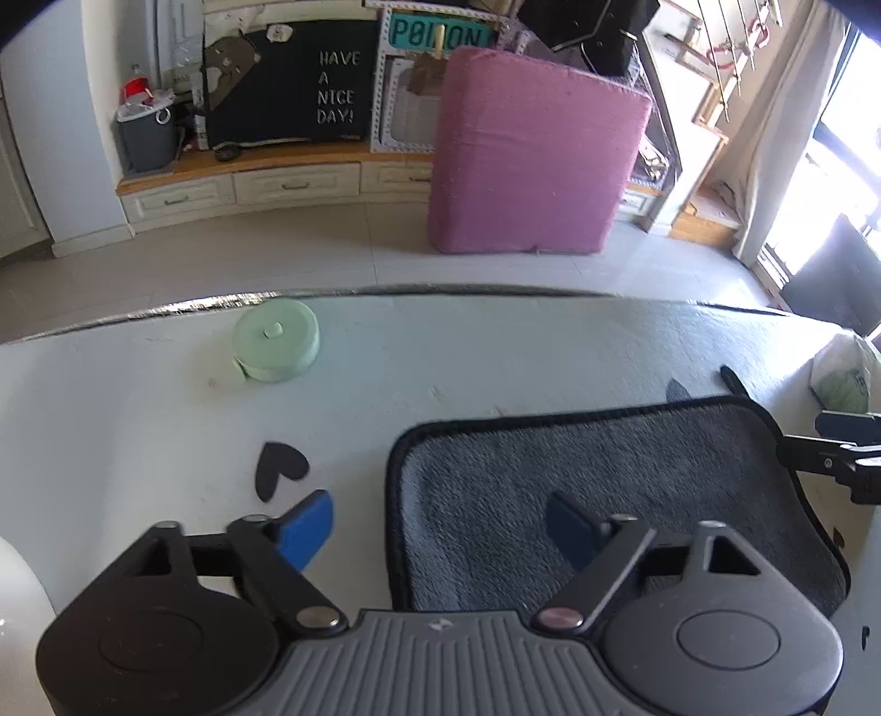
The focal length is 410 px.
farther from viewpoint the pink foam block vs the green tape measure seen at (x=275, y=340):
The pink foam block
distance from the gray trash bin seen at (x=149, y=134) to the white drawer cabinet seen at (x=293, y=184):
0.63 metres
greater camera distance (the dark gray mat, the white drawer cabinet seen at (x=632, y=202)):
The white drawer cabinet
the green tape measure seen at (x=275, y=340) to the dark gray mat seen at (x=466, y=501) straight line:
0.13 metres
